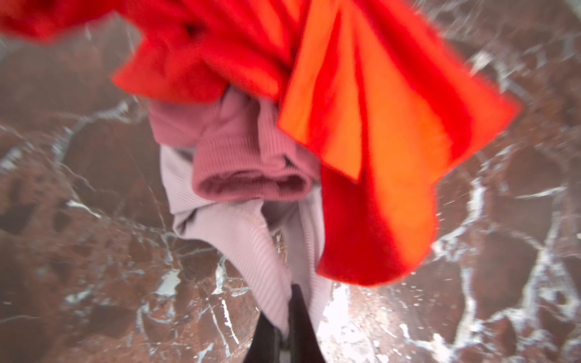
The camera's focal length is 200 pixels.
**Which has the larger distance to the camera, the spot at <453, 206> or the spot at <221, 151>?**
The spot at <453, 206>

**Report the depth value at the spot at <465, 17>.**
9.6 in

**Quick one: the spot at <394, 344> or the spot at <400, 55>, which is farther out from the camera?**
The spot at <394, 344>

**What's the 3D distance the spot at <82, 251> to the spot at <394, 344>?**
10.4 in

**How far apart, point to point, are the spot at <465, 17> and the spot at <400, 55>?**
10.4 in

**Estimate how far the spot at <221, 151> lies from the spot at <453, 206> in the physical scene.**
8.6 in

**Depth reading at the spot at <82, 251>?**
6.3 in

